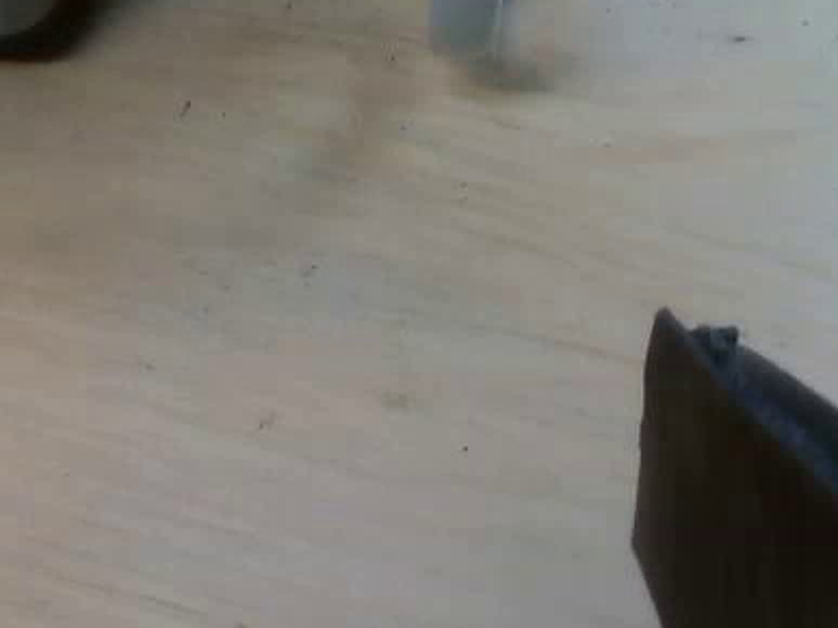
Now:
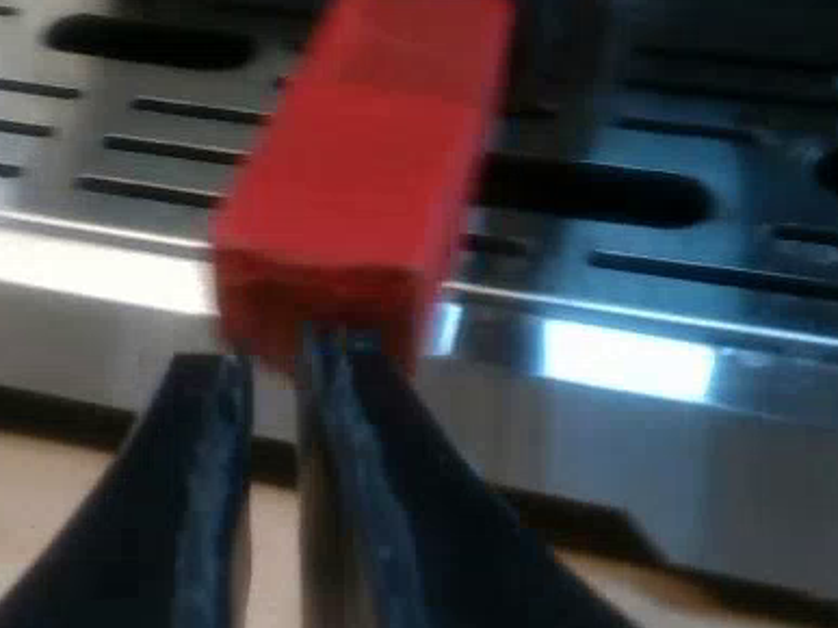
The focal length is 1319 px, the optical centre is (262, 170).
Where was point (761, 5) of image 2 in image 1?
out of view
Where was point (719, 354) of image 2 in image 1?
out of view
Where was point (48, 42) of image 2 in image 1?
out of view
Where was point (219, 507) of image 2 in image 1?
on the gripper
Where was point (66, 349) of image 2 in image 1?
out of view
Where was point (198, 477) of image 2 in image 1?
on the gripper
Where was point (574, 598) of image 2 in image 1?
on the gripper
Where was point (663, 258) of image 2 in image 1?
out of view
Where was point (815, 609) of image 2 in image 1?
out of view
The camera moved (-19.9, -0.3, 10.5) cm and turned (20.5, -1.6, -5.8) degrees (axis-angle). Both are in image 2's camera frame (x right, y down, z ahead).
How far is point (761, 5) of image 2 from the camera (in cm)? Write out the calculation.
In image 1: out of view, so can't triangulate
Estimated depth ≈ 32.4 cm
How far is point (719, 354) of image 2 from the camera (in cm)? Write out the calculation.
In image 1: out of view, so can't triangulate
Estimated depth ≈ 23.5 cm
